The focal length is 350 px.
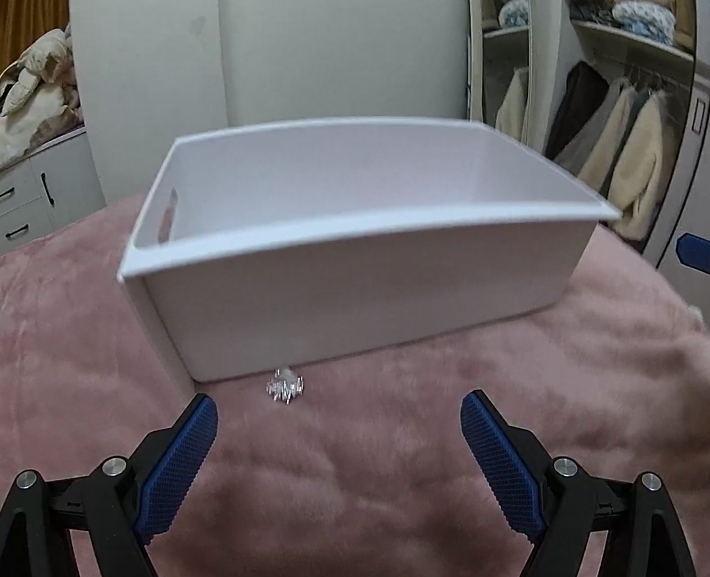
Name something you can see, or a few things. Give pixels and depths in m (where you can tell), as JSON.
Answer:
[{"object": "white bin", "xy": [360, 277], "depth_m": 0.157}, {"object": "small silvery ornament", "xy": [286, 384], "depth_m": 0.180}, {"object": "pink blanket", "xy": [23, 366]}]

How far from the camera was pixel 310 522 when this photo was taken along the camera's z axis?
13.0 cm

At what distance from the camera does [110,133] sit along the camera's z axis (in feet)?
2.106

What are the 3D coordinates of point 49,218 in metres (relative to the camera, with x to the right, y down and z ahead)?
(-1.128, -0.281, 0.886)

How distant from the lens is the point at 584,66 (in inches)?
41.98

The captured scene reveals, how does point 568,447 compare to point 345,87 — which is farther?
point 345,87

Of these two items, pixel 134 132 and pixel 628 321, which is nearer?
pixel 628 321

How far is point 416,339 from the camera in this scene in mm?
210

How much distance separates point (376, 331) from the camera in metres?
0.192

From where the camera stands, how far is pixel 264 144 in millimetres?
250

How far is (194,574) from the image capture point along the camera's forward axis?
0.333ft

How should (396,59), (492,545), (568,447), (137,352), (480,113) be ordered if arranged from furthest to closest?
(480,113) → (396,59) → (137,352) → (568,447) → (492,545)

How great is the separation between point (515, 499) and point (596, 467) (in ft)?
0.449

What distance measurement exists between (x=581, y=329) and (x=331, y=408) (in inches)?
7.70

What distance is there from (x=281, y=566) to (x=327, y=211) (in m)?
0.271

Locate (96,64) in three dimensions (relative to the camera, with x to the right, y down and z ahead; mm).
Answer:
(-600, -551, 514)

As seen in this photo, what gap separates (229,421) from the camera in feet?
0.539

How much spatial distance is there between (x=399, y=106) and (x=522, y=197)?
961 millimetres
